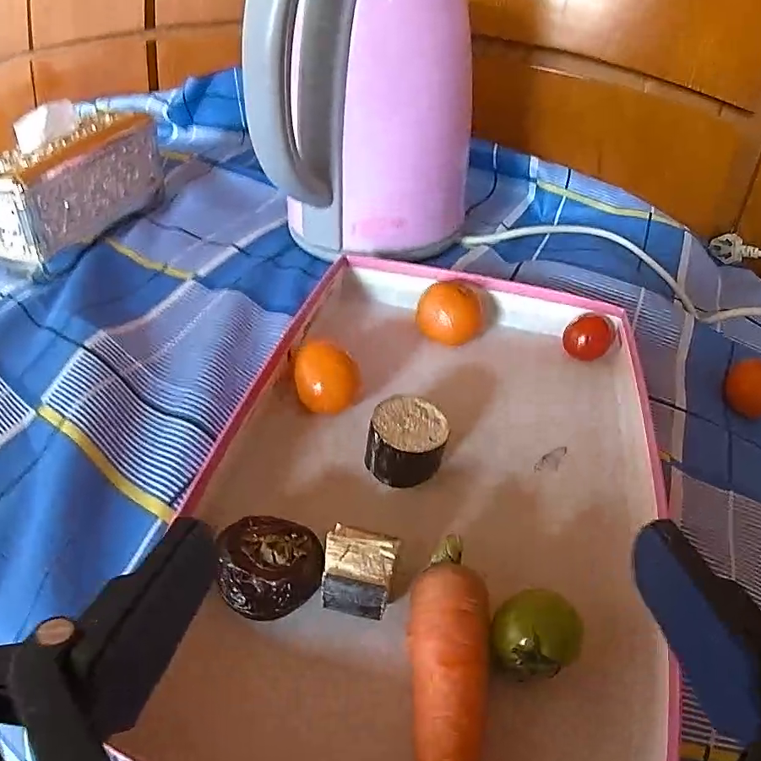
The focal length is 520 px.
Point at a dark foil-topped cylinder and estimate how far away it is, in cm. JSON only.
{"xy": [406, 436], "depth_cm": 22.2}
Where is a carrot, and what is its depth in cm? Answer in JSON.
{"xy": [448, 600], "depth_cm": 16.3}
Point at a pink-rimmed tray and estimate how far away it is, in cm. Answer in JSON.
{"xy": [284, 721], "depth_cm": 14.7}
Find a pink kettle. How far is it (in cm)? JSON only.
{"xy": [354, 43], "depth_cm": 26.9}
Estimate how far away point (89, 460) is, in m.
0.214
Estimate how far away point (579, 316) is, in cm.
31.2
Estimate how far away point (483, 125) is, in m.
0.500
